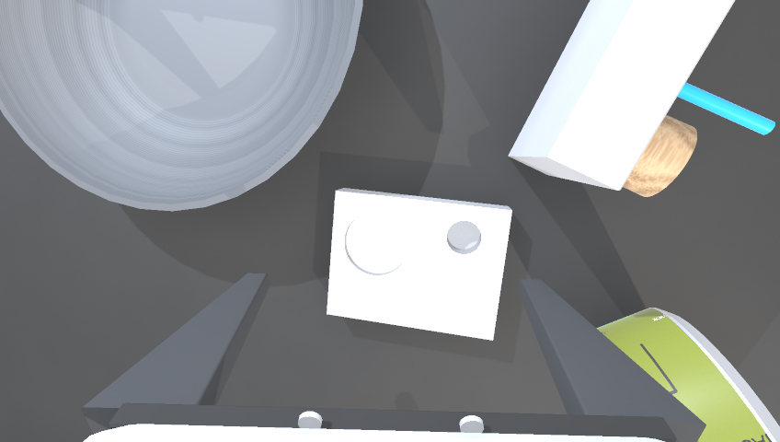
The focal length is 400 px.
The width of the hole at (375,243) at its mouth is 3.0 centimetres.
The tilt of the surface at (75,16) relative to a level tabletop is 35°.
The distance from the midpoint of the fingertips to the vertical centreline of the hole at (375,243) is 1.5 centimetres.
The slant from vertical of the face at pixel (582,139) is 90°.
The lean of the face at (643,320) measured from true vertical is 6°.
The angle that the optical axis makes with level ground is 77°.
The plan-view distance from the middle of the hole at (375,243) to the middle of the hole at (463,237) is 4.0 centimetres.
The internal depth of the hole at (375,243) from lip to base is 0.3 centimetres.
